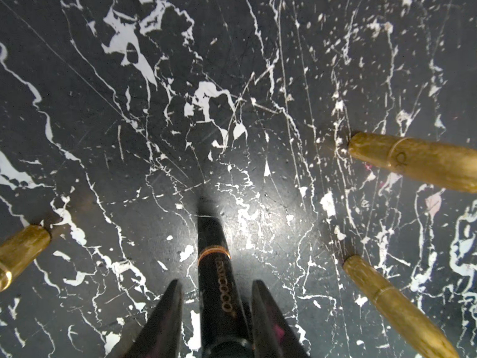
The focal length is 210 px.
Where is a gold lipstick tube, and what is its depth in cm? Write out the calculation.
Pixel: (458, 168)
Edge pixels: (426, 182), (435, 142)
Span in the image = √((435 − 426)² + (182 − 142)²) = 41 px
Physical span ≈ 1.8 cm
Distance = focal length × physical span ÷ span in the image = 210 × 1.8 ÷ 41 = 9.2 cm
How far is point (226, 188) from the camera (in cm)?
14.5
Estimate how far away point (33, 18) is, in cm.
10.7
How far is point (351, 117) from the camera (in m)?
0.141
